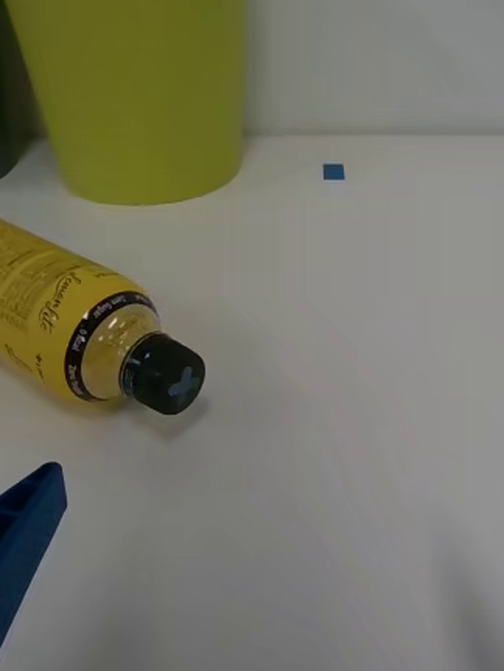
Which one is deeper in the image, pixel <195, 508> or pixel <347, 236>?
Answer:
pixel <347, 236>
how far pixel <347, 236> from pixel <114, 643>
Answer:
31.3 cm
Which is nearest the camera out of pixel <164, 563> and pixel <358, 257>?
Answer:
pixel <164, 563>
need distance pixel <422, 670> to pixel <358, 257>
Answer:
27.4 cm
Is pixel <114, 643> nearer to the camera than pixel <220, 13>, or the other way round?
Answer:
pixel <114, 643>
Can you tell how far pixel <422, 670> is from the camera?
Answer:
19.9 cm
